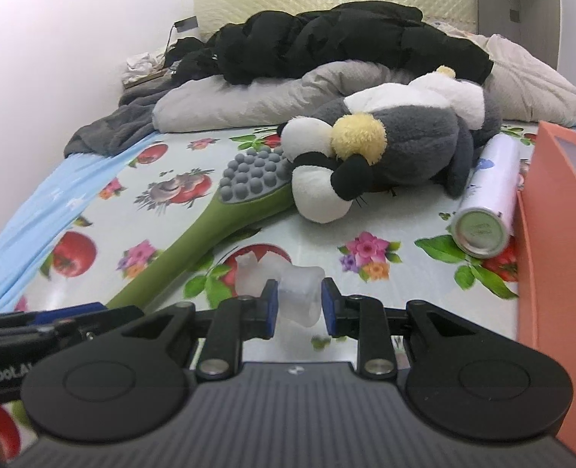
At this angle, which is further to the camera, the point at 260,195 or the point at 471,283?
the point at 260,195

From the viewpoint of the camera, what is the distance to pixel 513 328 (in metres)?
0.165

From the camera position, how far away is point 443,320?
85 mm

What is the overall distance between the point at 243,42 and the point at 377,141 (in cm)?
43.9

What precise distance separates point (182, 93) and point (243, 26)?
21.7 centimetres

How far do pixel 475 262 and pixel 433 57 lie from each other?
0.345 meters

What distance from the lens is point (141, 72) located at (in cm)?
132.7

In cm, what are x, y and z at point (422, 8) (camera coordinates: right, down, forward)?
(79.2, -133.1, 112.9)

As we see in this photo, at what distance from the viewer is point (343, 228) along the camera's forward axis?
0.278 m

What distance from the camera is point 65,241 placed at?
28.4 cm

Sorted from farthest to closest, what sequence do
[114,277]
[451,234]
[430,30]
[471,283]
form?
1. [430,30]
2. [114,277]
3. [451,234]
4. [471,283]

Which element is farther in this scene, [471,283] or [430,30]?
[430,30]

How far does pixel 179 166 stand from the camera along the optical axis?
0.421 m

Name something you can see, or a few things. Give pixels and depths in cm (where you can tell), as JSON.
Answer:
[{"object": "orange box", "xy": [559, 230]}, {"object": "plush toy", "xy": [376, 154], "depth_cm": 22.6}, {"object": "green massage hammer", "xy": [217, 222], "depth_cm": 27.9}, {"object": "printed bed sheet", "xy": [388, 219], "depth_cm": 27.8}, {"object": "spray can", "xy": [487, 207], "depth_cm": 19.5}]

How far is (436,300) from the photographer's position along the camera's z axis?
0.205m

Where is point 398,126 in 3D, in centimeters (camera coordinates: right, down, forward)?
(9.7, -9.4, 22.3)

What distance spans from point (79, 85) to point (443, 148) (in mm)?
1658

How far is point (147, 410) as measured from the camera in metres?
0.044
